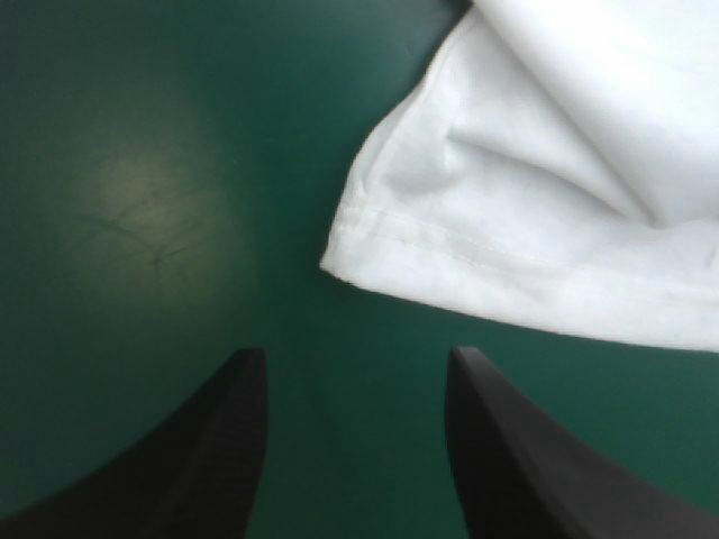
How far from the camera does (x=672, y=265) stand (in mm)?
173

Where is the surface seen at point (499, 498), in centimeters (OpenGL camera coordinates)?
(2.2, -3.8, -8.4)

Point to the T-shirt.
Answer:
[472, 225]

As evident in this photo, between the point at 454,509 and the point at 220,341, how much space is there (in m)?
0.106

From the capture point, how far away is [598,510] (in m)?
0.064

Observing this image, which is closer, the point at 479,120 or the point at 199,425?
the point at 199,425

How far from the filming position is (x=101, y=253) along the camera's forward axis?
17.3 cm

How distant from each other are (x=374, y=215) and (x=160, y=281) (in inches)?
2.81

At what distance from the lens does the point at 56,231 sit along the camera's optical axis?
0.563 feet

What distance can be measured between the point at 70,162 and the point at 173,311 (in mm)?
55

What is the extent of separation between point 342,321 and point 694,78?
0.403 ft

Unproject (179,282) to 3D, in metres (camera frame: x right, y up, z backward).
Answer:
(-0.056, -0.013, -0.176)

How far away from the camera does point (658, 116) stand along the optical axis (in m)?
0.154

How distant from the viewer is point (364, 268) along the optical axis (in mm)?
169

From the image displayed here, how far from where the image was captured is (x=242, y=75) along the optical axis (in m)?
0.157

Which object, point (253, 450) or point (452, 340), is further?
point (452, 340)

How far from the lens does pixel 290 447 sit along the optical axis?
196 mm

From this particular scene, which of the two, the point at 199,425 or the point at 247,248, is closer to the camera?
the point at 199,425
